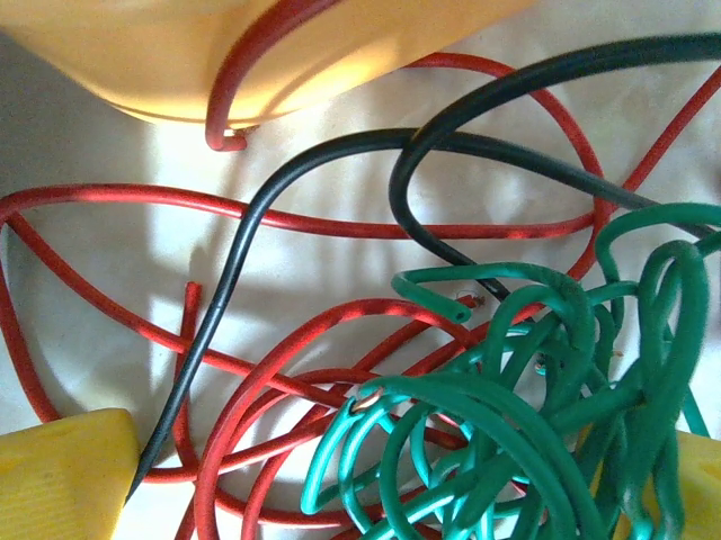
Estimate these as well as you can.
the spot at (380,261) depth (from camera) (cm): 10
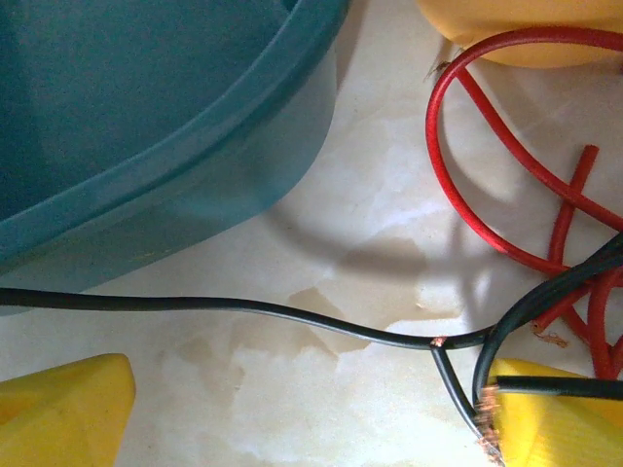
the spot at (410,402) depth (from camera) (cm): 10
